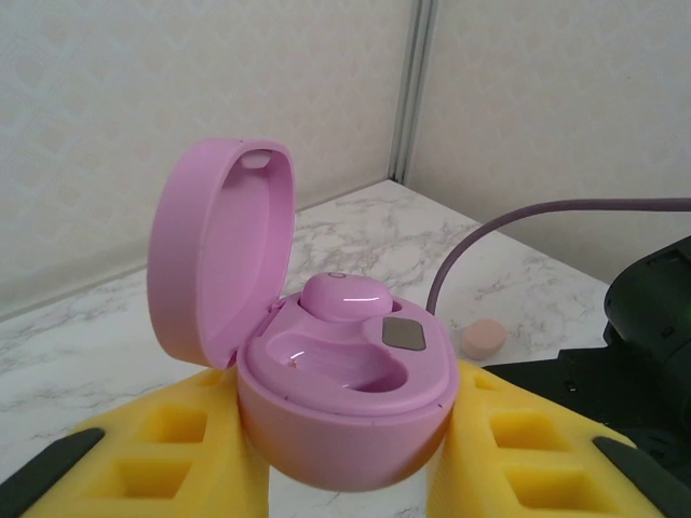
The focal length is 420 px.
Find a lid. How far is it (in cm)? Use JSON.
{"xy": [221, 248], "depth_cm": 8.5}
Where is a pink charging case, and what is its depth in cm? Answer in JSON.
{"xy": [343, 409], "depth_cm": 5.8}
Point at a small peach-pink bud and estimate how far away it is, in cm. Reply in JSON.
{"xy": [483, 338], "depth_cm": 49.9}
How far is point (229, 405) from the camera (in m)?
0.068
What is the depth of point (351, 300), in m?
0.090
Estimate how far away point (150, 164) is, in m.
0.559
